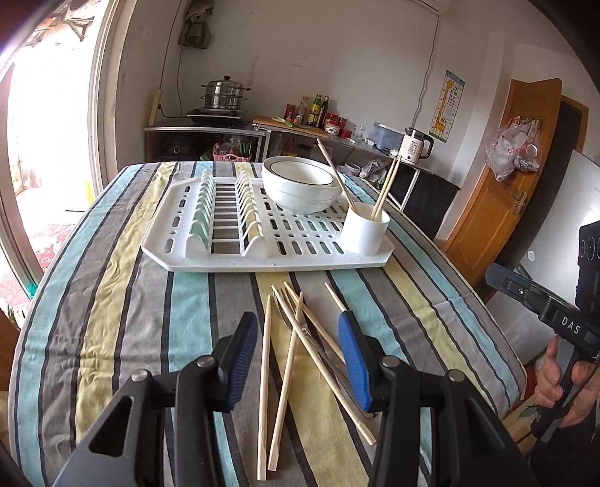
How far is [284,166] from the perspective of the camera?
16.84 inches

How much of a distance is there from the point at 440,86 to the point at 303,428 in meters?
2.27

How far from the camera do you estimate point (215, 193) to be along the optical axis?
423 millimetres

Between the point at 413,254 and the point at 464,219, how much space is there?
1.96 m

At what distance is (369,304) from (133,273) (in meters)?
0.31

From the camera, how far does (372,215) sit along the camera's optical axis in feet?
1.18

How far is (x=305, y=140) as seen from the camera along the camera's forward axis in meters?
1.49

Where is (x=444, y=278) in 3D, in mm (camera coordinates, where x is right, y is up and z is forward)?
(287, -41, 381)

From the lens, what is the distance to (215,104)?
1.08m

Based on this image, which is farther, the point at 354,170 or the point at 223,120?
the point at 354,170

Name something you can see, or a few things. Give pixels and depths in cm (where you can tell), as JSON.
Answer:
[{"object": "white dish rack", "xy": [263, 232]}, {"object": "white bowl", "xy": [298, 189], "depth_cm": 35.1}, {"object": "white cup", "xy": [365, 232], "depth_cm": 32.9}, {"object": "metal fork", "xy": [312, 341], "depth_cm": 22.8}]

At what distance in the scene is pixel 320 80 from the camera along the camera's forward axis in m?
1.29

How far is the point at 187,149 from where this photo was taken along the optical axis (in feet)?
3.95

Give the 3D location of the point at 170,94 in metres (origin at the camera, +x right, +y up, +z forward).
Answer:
(-0.832, 1.084, 1.071)

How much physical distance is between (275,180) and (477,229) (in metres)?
1.93

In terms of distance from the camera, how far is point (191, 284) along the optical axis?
249 mm

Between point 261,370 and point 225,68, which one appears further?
point 225,68

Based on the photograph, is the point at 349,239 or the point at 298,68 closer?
the point at 349,239
